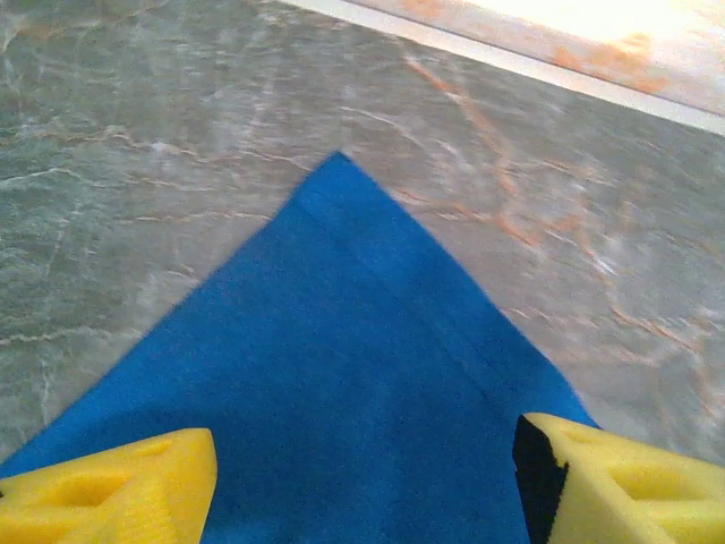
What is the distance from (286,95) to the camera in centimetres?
13.2

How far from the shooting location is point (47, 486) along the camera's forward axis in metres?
0.07

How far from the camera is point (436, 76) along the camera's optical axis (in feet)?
0.45

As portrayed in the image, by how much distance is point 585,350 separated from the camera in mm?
123

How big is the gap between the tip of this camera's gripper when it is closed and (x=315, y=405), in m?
0.02

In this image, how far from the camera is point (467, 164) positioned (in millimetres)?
132

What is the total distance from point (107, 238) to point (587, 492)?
122mm

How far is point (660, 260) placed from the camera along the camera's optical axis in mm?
131

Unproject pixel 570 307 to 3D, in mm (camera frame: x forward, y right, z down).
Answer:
(125, 60, 10)

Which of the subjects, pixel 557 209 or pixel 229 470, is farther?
pixel 557 209

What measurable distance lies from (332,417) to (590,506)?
0.06 meters

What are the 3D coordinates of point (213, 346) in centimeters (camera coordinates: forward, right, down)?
(11.5, -3.7, 1.9)

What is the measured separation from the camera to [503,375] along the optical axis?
0.12 m

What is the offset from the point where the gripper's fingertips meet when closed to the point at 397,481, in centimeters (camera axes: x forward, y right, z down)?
(1.7, 0.9, 1.7)

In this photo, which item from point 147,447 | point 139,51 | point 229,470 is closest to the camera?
point 147,447

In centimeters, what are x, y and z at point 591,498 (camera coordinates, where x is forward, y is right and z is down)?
(6.3, 3.4, 3.2)

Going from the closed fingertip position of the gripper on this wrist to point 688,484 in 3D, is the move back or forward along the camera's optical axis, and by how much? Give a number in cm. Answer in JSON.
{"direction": "back", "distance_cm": 2.9}

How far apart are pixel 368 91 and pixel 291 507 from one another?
0.382 ft

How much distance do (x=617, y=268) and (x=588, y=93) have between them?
5.7 cm

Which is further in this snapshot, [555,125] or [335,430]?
[555,125]

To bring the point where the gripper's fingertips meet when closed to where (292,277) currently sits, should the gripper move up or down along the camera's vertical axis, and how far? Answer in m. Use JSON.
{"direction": "up", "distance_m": 0.034}

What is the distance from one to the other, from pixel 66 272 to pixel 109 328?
19 mm

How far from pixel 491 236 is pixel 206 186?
3.22 inches

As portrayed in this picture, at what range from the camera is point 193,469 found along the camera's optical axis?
8.2 cm

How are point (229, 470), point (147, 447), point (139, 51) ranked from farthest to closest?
point (139, 51) > point (229, 470) > point (147, 447)

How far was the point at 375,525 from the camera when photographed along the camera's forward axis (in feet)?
0.35

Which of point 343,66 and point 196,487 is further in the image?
point 343,66
